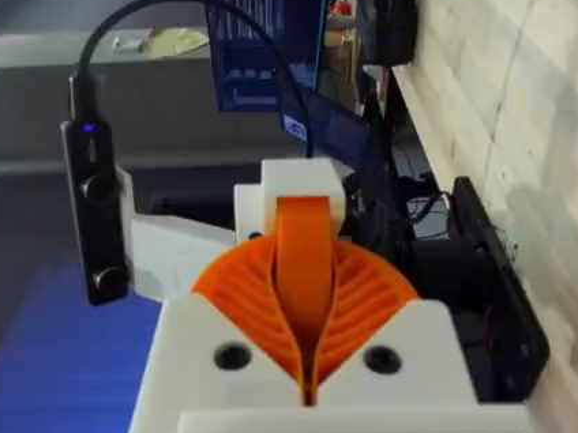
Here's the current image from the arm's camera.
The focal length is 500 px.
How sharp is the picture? Somewhat soft and blurry.
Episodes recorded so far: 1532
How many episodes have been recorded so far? 1532 episodes have been recorded so far.
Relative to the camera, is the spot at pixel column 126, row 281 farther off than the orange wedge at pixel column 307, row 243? Yes
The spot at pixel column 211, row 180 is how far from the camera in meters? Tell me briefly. I'd say 3.19 metres.
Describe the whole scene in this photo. A white gripper with ribbed orange fingers fills the lower middle of the view, with a black device and a cable attached on the left. Behind it are dark screens and other black equipment. A pale wood-like surface runs down the right side, and a blue area is at the lower left.
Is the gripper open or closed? It looks closed.
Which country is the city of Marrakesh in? Morocco
